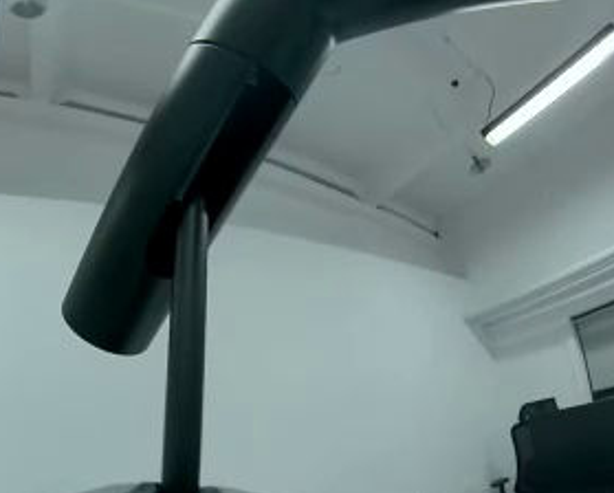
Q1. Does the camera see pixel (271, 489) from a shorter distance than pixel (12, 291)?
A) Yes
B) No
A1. B) No

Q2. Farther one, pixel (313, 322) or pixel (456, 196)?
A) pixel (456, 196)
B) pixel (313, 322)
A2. A) pixel (456, 196)

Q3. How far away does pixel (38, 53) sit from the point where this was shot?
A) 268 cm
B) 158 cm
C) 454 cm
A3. B) 158 cm

